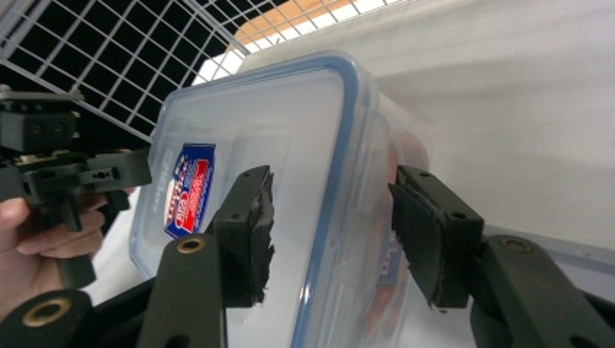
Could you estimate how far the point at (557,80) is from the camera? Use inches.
About 5.4 inches
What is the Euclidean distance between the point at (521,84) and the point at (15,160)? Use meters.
About 0.343 meters
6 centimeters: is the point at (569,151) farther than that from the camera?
Yes
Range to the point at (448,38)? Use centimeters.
About 18.6 centimeters
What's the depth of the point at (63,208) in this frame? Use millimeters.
About 227 millimeters
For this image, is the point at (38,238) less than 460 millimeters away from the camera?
Yes
